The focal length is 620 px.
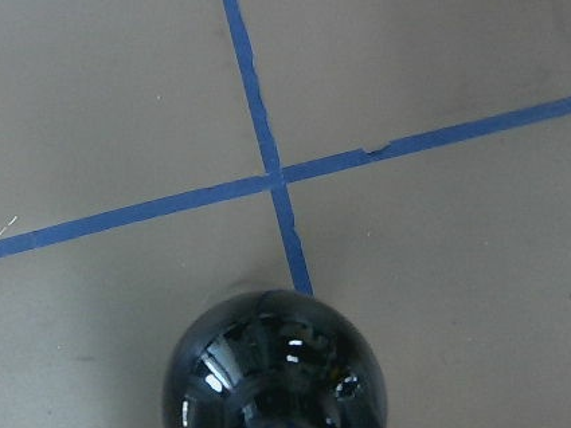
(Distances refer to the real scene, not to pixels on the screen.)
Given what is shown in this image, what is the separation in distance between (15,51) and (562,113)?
0.327 m

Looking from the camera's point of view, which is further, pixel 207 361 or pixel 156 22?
pixel 156 22

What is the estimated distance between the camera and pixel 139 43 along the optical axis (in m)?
0.361

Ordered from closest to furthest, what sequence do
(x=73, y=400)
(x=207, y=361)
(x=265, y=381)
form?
(x=265, y=381)
(x=207, y=361)
(x=73, y=400)

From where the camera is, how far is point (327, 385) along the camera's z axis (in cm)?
18.4

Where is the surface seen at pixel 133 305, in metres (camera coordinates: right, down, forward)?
(-0.087, 0.052, 0.350)

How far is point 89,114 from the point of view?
1.162ft

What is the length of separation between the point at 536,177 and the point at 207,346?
0.858 feet

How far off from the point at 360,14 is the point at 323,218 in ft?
0.411

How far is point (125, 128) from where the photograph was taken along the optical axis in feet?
1.168

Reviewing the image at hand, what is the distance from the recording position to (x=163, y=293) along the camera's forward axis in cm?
35.2

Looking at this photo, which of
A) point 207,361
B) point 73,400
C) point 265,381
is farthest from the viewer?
point 73,400

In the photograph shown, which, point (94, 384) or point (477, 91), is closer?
point (94, 384)

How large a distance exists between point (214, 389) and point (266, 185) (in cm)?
19.2

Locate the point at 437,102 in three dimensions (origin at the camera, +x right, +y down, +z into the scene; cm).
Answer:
(9.0, -6.7, 37.9)

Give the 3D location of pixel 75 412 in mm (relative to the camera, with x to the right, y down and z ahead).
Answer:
(-118, 112, 342)

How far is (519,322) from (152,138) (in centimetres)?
24.0

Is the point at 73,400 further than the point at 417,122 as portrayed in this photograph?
No

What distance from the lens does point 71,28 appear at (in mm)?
357

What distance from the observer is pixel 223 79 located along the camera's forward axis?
14.37 inches

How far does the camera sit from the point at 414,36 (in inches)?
14.97

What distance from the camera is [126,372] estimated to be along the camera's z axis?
347 mm

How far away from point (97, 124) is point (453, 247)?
8.68 inches
